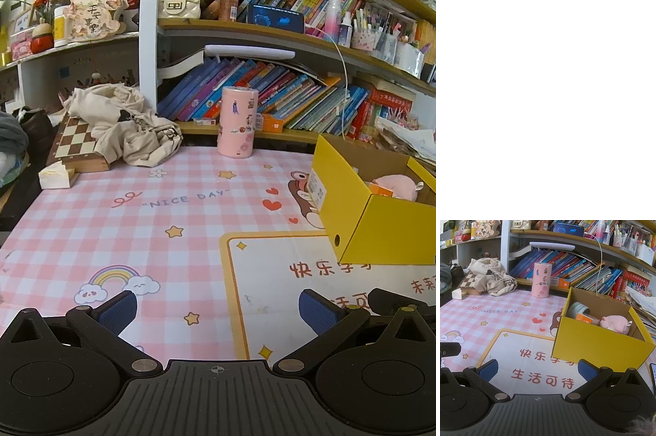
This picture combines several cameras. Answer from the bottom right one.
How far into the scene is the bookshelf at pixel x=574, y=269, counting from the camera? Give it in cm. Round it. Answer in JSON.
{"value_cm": 63}
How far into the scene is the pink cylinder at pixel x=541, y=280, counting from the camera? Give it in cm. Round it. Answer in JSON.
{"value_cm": 53}
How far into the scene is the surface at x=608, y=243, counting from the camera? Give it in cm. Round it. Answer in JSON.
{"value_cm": 46}
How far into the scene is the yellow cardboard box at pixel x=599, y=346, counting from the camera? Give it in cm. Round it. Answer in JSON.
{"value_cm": 25}
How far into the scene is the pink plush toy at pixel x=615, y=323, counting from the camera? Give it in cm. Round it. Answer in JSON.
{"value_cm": 35}
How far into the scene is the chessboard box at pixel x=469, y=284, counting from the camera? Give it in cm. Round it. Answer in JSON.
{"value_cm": 51}
